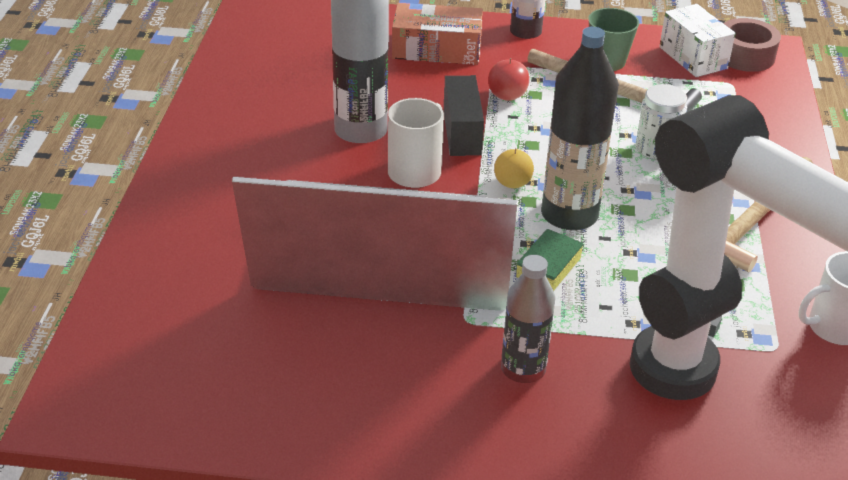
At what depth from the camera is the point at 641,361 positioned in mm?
1538

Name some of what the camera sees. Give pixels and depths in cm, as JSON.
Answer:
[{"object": "cup", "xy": [616, 33], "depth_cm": 207.5}, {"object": "laptop", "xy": [377, 242], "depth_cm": 156.3}]

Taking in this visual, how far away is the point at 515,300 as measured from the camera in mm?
1478

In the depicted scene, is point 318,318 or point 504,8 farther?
point 504,8

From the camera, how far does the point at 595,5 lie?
4224 millimetres

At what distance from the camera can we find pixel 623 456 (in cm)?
146.4

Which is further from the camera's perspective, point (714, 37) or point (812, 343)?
point (714, 37)

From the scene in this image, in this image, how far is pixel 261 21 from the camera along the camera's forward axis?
2242 millimetres

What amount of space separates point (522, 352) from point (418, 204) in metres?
0.229

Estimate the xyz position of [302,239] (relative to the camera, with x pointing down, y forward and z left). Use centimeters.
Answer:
(-0.1, 157.5, 15.9)

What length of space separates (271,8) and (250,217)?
2.755 feet

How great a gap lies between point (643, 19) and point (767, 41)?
2021mm

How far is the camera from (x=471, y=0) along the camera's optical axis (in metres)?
4.229

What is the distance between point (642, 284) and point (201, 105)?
88.5 cm

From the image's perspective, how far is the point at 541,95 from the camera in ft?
6.796

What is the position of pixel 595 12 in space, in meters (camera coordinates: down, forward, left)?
(-0.403, 2.132, -0.304)

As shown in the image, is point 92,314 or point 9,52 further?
point 9,52

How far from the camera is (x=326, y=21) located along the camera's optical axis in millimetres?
2248
